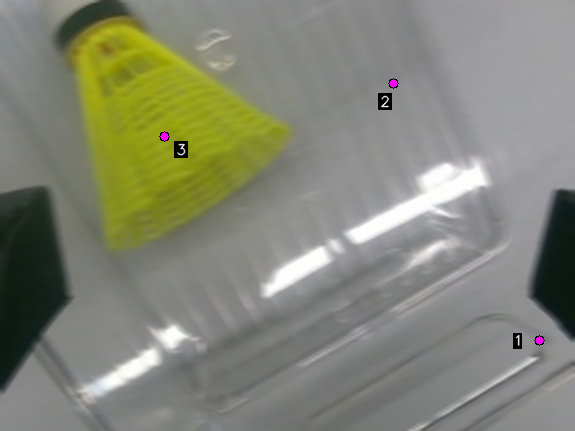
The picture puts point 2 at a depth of 18.8 centimeters.
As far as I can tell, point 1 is 22.4 centimeters from the camera.
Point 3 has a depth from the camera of 12.2 centimeters.
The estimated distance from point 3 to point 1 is 19.9 centimeters.
